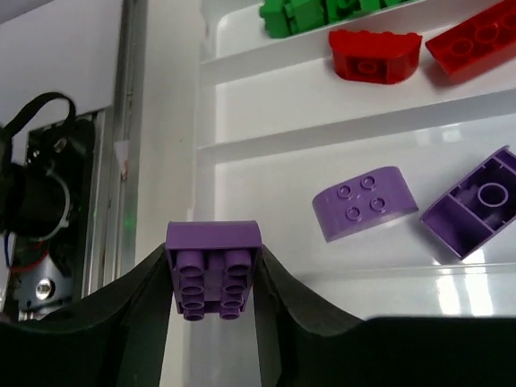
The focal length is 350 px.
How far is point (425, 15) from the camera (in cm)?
24.8
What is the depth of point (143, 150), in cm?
34.5
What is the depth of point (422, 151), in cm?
24.1
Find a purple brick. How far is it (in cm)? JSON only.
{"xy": [477, 208], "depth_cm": 18.7}
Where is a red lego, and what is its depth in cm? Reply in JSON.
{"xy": [365, 55], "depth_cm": 24.2}
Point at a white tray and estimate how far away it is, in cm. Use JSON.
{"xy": [263, 142], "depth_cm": 26.8}
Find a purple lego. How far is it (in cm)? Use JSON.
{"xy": [375, 198], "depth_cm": 22.3}
